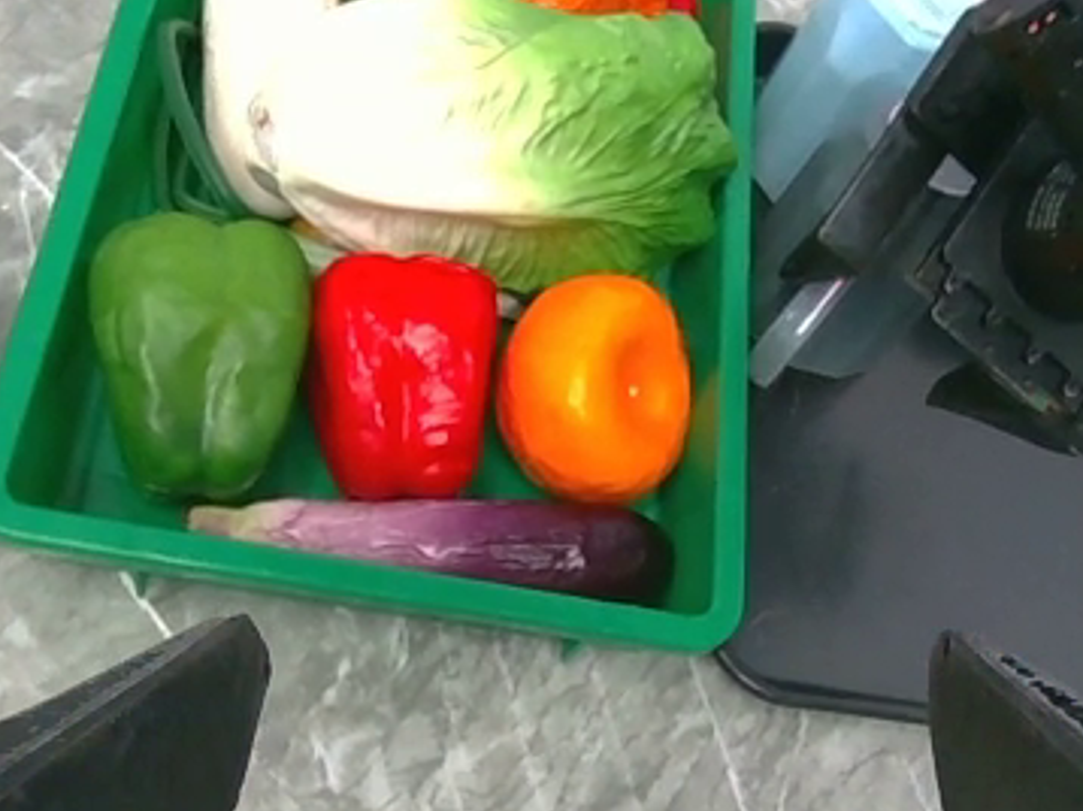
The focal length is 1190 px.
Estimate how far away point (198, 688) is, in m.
0.129
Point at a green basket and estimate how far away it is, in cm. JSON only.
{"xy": [46, 488], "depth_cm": 38.0}
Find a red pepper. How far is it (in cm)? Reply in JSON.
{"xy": [403, 325], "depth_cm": 40.0}
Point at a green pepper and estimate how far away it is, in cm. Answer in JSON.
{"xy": [201, 307], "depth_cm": 37.7}
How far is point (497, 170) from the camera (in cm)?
40.1
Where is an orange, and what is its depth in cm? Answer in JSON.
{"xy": [591, 400], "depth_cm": 41.5}
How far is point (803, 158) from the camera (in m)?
0.527
